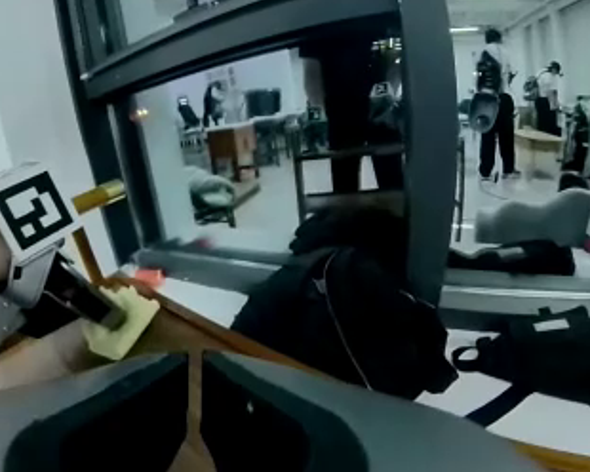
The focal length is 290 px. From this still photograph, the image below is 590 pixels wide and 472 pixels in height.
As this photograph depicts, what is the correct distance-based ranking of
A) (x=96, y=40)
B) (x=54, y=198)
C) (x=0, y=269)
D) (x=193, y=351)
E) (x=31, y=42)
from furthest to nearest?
(x=96, y=40) > (x=31, y=42) > (x=193, y=351) > (x=54, y=198) > (x=0, y=269)

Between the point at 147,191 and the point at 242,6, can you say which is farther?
the point at 147,191

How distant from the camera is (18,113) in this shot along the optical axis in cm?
48.6

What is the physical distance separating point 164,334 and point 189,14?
66.6 centimetres

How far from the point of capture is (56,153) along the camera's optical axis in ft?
2.017

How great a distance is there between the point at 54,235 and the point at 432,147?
54.5 centimetres

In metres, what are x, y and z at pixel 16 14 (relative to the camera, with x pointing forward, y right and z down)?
(0.405, -0.712, -0.632)

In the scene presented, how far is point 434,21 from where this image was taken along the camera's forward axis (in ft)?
1.308

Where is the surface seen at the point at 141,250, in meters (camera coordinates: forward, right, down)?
(0.969, -0.563, 0.062)

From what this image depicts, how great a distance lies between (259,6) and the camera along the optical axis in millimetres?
472

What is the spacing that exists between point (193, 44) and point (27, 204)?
1.845 feet

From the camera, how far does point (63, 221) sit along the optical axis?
7.09 inches

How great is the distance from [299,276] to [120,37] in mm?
961

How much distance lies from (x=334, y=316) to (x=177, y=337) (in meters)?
0.356

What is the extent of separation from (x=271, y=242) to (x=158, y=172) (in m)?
0.525

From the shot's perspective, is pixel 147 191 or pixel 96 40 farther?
pixel 147 191

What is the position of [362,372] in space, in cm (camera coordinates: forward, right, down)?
(51.1, 12.8, 23.7)

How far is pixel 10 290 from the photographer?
144 mm

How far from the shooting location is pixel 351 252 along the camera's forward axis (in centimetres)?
61.8

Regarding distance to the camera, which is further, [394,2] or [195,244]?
[195,244]

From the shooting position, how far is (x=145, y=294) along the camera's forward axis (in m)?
0.320

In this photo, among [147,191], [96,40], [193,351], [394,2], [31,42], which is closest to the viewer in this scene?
[193,351]

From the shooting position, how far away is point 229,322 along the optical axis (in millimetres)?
702
